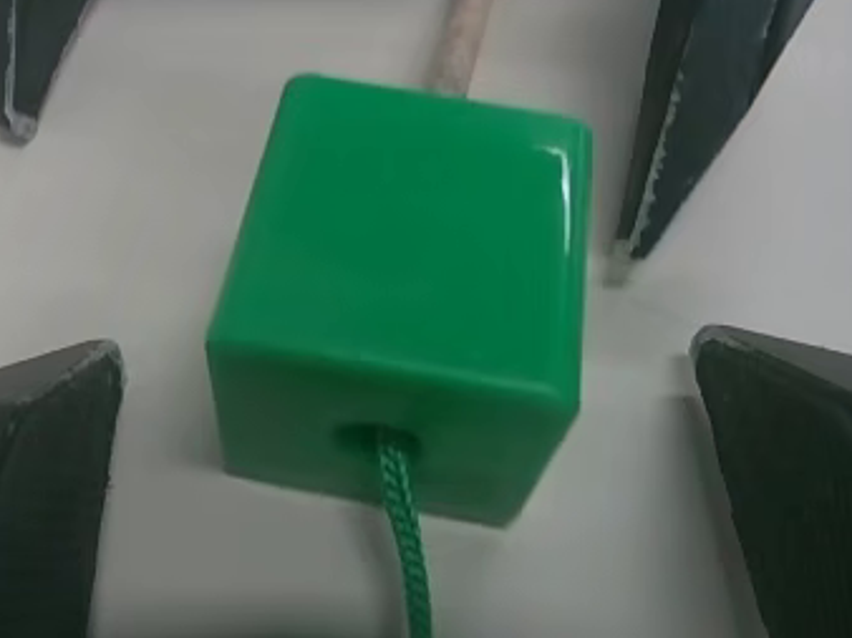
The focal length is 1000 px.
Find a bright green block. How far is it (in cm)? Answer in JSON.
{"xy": [402, 293], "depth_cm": 8.2}
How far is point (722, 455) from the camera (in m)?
0.097
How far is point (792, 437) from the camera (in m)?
0.082
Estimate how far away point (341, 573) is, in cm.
9.4
